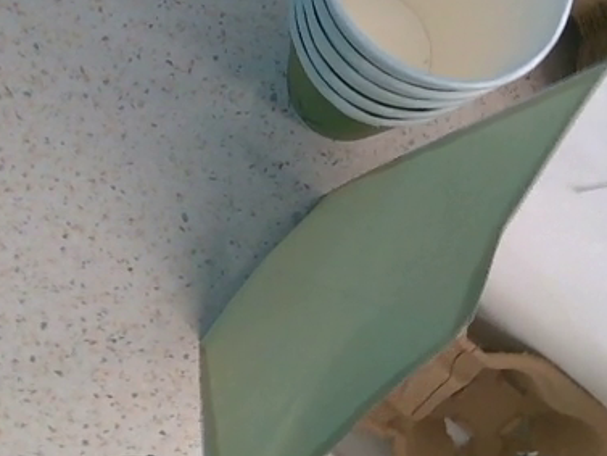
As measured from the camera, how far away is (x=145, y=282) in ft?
1.146

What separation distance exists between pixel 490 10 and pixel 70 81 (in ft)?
0.739

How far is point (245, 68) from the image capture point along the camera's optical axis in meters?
0.364

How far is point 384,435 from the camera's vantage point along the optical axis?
34.5 cm

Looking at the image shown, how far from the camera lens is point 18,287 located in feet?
1.110

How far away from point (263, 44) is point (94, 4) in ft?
0.309

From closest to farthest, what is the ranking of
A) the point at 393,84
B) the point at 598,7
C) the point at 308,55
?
the point at 393,84 < the point at 308,55 < the point at 598,7

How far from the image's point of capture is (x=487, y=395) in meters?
0.355

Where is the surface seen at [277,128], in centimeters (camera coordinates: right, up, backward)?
(-1.5, 5.7, -36.6)

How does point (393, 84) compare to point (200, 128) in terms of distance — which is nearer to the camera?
point (393, 84)

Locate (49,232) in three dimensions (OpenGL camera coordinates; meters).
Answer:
(-0.137, -0.003, -0.342)

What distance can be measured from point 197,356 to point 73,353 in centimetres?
6.6

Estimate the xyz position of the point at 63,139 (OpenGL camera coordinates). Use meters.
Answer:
(-0.130, 0.048, -0.346)

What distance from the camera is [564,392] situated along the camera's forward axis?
0.310 metres

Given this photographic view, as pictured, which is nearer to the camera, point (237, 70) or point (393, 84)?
point (393, 84)

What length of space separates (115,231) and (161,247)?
0.026 metres

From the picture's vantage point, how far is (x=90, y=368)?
1.123 feet

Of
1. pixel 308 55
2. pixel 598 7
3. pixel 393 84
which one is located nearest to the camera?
pixel 393 84

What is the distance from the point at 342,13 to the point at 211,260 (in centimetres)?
19.2

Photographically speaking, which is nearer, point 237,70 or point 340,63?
point 340,63

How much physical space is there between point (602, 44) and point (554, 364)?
0.175 metres

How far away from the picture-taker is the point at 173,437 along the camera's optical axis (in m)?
0.347

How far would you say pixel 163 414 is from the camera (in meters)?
0.347
